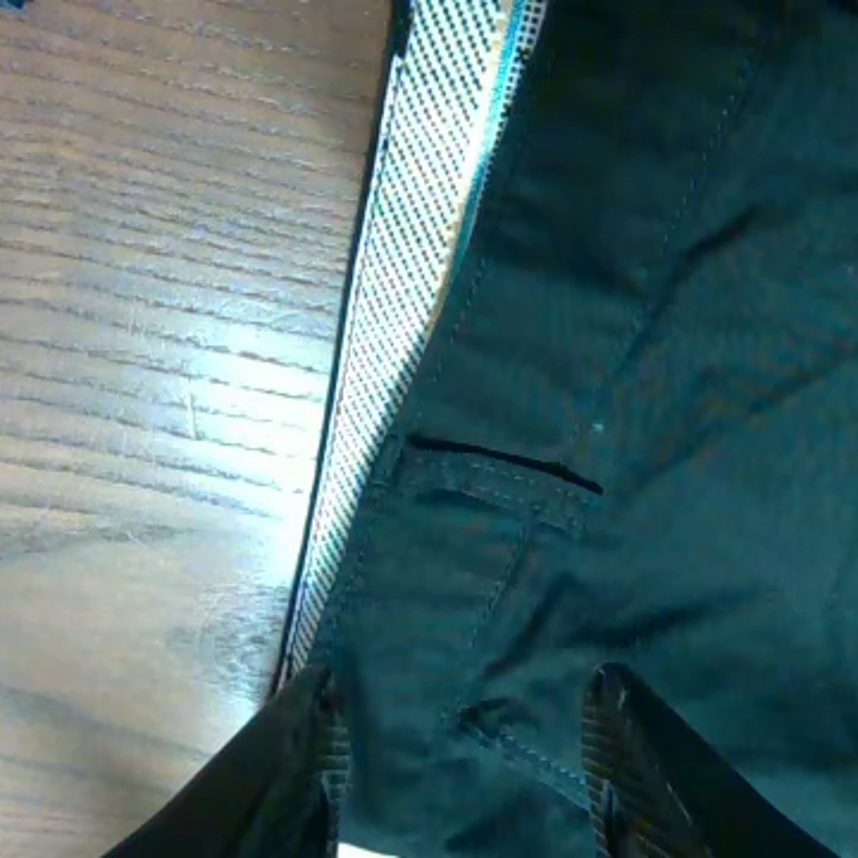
For the fingertips to be even with the garment at 801,463, the arm must advance 8.7 cm.
Measured sideways from the fingers, the position of the garment at 801,463 is 7.9 cm to the right.
